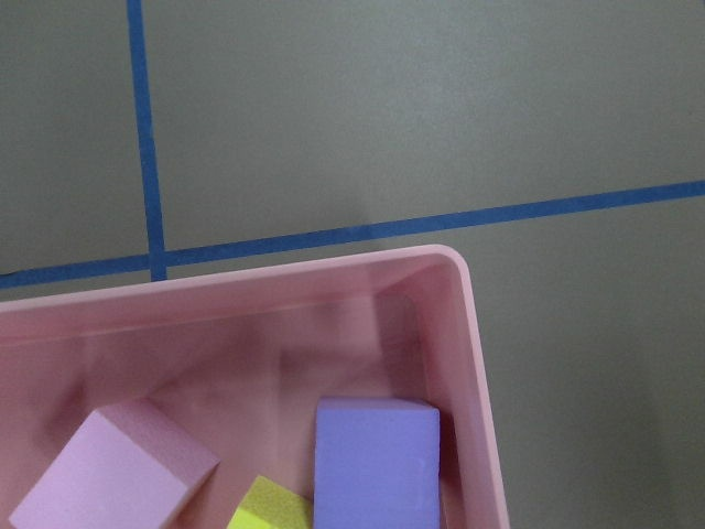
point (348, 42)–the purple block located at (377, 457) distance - 26.7 cm
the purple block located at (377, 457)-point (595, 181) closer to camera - The purple block located at (377, 457)
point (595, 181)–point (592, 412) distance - 15.1 cm
